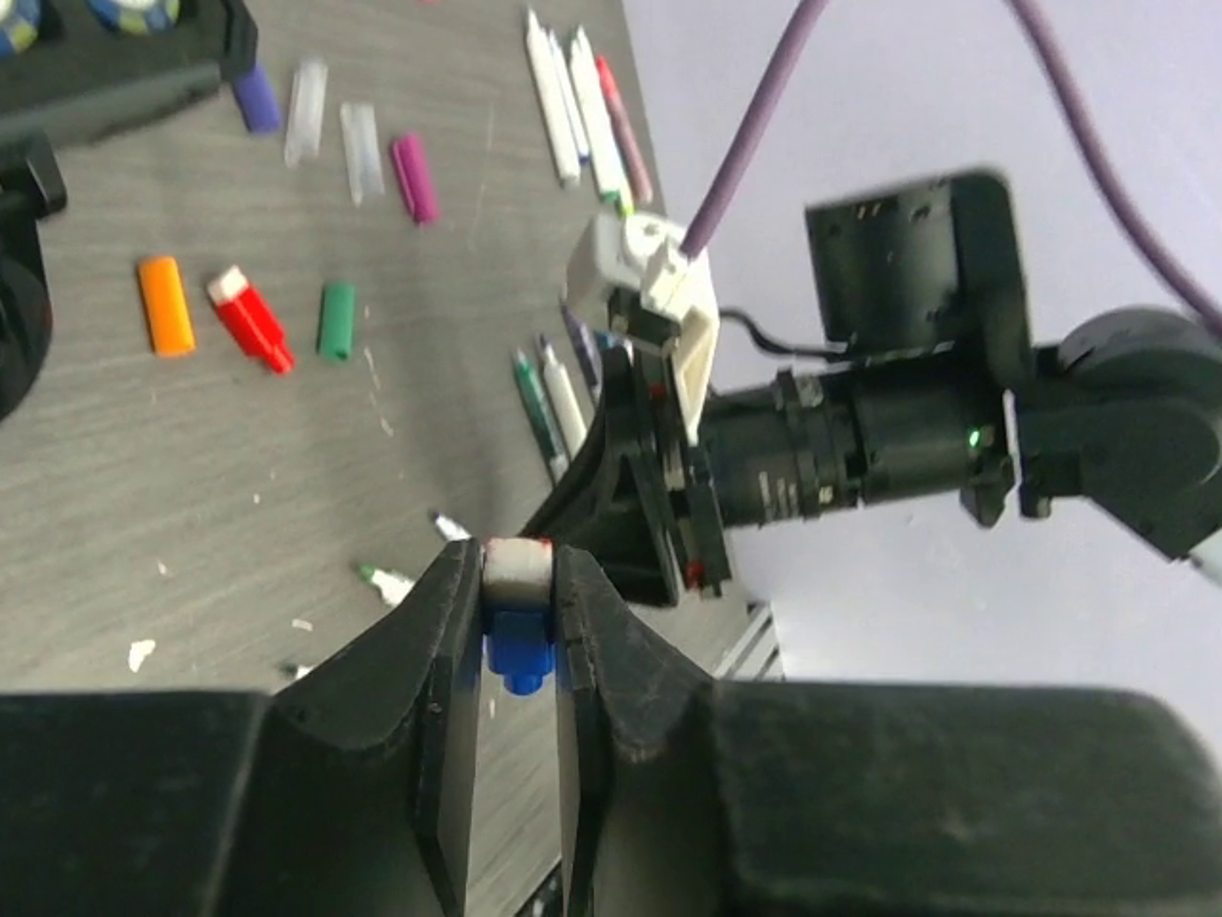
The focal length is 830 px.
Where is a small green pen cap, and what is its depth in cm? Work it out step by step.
Position in the image: (338, 304)
Edge pixels: (333, 360), (340, 284)
Span in the image = sqrt((340 - 333)^2 + (360 - 284)^2) = 76 px
True span: about 3.2 cm
Depth = focal length * true span / span in the image = 830 * 3.2 / 76 = 34.9 cm
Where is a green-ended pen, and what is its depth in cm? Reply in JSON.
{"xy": [529, 383], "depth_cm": 45.0}
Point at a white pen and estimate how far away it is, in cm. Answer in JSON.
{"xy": [558, 125], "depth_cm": 51.4}
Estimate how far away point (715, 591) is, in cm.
34.3
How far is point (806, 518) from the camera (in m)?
0.32
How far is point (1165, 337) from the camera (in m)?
0.27
